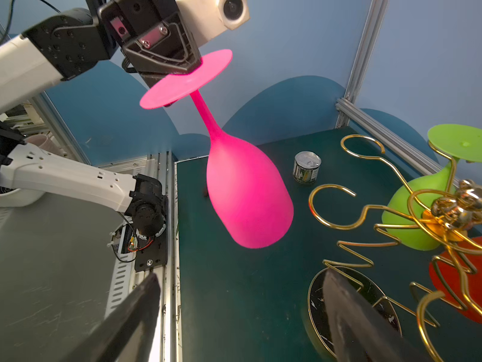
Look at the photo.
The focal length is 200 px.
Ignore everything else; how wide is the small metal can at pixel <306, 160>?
0.070 metres

